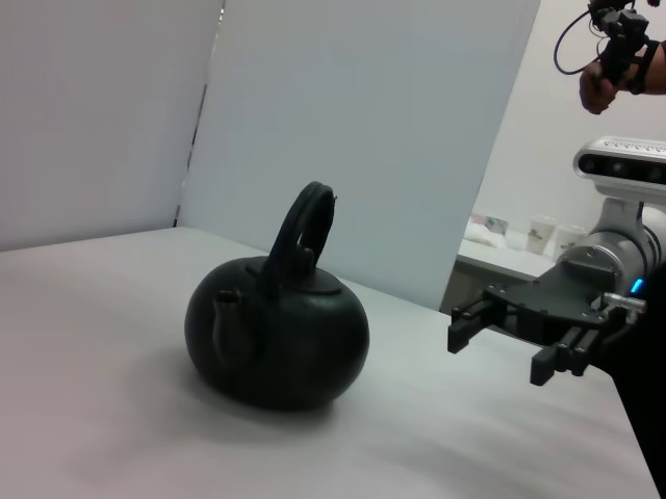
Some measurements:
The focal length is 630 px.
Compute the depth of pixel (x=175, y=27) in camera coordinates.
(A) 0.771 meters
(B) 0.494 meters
(A)
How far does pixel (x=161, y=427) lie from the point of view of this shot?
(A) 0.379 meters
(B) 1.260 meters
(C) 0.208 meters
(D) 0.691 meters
(A)
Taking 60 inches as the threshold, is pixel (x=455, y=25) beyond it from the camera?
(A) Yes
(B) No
(B)
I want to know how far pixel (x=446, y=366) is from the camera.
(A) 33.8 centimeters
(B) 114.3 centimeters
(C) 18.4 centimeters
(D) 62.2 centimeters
(D)
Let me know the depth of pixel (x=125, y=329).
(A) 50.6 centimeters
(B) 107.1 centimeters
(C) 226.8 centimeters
(A)
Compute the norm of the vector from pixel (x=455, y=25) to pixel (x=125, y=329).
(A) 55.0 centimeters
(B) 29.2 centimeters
(A)
